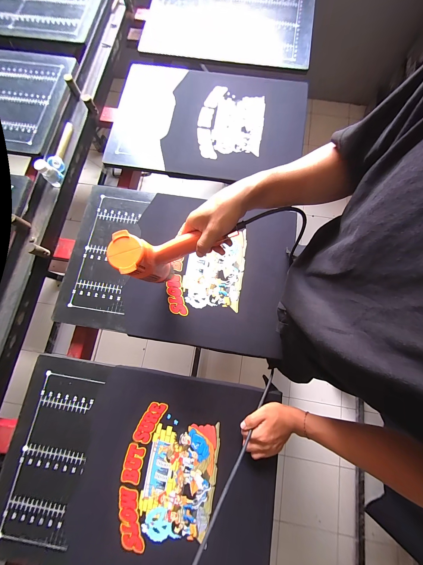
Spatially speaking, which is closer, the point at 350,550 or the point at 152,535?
the point at 152,535

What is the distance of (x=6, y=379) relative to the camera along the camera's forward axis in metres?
0.529

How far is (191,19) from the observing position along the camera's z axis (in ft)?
2.944

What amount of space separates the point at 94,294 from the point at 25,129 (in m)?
0.612

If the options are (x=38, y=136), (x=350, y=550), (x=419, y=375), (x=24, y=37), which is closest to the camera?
(x=419, y=375)

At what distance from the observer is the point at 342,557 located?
46.46 inches

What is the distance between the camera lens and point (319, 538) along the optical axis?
120.2 cm

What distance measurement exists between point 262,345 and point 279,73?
90.7 centimetres

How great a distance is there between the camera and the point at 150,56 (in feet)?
2.426

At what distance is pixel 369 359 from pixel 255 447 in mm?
356

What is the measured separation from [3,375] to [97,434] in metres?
0.272

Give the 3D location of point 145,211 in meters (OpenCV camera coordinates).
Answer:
(-0.188, -0.201, 0.598)

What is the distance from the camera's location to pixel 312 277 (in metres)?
0.344

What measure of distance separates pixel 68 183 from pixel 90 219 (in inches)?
4.94

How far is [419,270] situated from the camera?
178 millimetres

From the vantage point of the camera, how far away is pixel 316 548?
3.894 ft

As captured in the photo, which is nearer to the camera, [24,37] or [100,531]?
[100,531]

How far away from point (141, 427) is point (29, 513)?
11.10 inches

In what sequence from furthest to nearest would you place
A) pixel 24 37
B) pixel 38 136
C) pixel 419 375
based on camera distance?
pixel 24 37 > pixel 38 136 > pixel 419 375

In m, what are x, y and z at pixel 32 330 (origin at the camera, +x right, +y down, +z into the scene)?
(-1.190, 0.319, 1.418)

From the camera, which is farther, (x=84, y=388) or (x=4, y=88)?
(x=4, y=88)

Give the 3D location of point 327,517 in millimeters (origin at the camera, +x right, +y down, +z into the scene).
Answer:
(681, 1374, 1236)

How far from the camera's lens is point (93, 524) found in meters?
0.454
